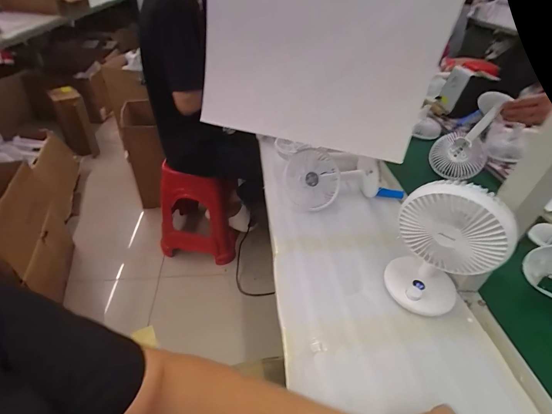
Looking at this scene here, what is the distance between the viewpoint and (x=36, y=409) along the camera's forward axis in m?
0.187

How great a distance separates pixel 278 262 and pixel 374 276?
169mm

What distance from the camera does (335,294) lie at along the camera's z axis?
0.508 m

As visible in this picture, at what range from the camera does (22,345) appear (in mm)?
188

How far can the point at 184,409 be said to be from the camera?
0.999ft

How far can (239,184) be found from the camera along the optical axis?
4.656 ft

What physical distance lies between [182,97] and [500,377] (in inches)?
42.52

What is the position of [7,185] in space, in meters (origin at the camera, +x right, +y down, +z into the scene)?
(-1.165, -0.094, 1.314)

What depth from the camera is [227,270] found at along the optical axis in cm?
152.7

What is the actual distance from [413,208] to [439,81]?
1.210m

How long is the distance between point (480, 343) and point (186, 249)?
1412mm

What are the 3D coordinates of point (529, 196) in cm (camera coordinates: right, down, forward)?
(32.5, -1.3, 38.9)

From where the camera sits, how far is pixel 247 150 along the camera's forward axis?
4.237ft

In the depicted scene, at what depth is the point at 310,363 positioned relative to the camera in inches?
16.38

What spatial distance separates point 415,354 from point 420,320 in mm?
54

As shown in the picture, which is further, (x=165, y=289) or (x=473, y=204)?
(x=165, y=289)

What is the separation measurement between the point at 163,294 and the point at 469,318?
1320 mm

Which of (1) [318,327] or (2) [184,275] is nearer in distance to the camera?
(1) [318,327]

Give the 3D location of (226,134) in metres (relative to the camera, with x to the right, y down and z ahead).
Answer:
(-0.208, -0.306, 1.284)

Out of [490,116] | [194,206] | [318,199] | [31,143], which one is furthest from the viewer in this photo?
[31,143]

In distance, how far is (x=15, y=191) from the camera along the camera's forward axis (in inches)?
51.18

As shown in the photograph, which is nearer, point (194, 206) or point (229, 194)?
point (229, 194)

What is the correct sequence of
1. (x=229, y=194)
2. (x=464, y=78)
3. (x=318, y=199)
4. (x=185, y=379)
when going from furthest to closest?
(x=229, y=194), (x=464, y=78), (x=318, y=199), (x=185, y=379)
